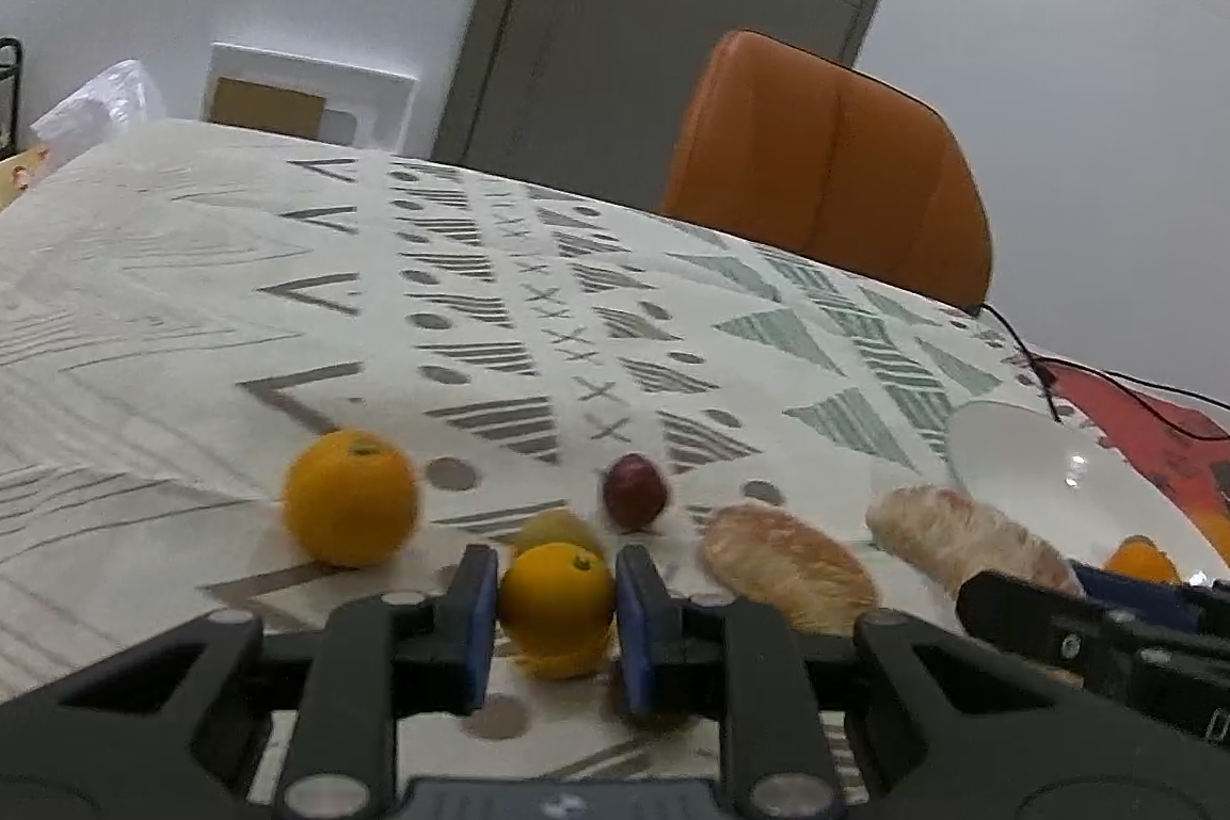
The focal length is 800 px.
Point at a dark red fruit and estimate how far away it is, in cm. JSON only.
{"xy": [634, 494], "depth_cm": 25.4}
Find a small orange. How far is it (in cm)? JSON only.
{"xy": [557, 595], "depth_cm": 12.8}
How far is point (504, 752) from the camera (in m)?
0.174
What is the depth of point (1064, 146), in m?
1.080
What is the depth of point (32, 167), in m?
1.362
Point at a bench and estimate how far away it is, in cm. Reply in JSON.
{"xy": [35, 326], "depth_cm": 24.2}
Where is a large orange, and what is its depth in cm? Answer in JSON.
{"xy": [351, 497], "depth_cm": 19.8}
